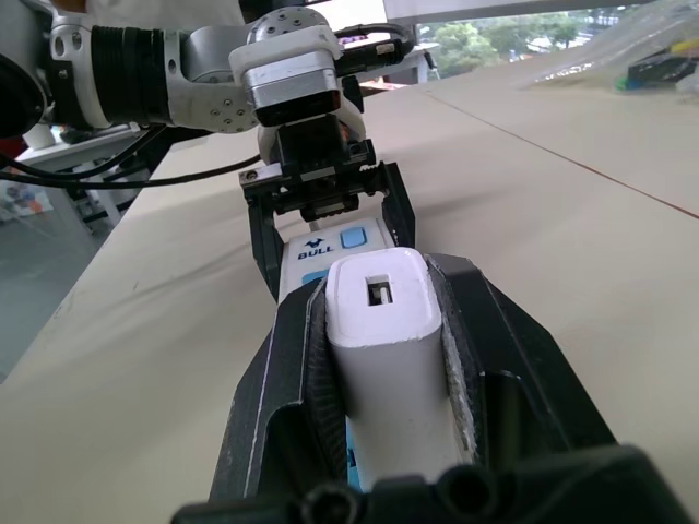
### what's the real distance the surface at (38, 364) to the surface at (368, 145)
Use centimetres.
22.7cm

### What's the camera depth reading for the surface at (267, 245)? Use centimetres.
22.6cm

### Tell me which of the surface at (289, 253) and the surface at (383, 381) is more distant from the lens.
the surface at (289, 253)

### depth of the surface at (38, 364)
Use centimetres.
24.6cm

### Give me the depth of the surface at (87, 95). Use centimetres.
25.5cm

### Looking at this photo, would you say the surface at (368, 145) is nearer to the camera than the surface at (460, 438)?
no

